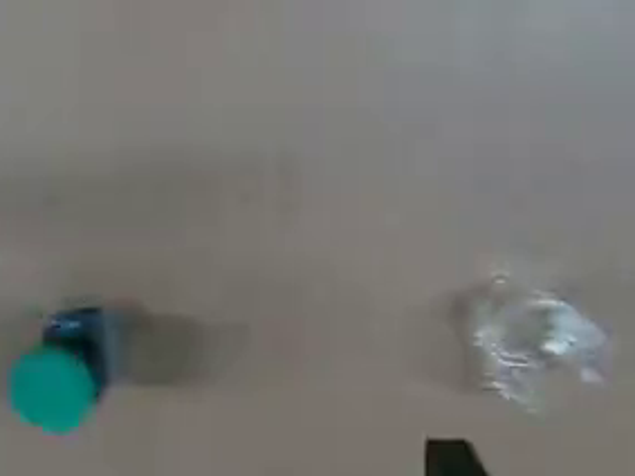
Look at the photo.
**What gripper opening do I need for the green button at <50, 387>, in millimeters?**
Approximately 38 mm.

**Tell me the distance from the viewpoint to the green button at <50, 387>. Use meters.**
0.378 m from the camera.

